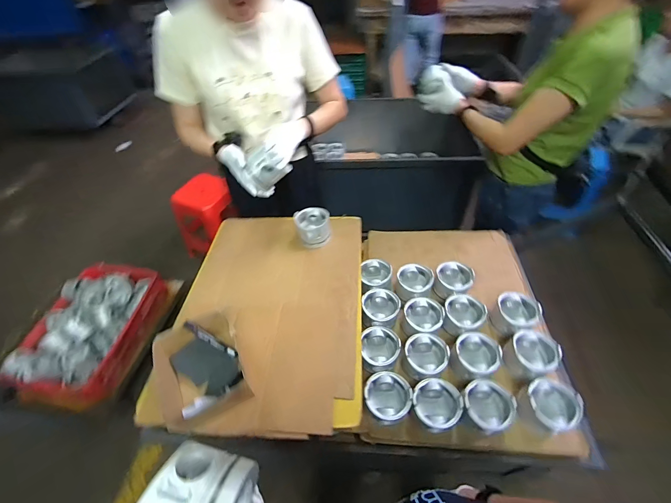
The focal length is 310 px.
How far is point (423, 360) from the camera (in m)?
0.753
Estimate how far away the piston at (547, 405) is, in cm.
70.1
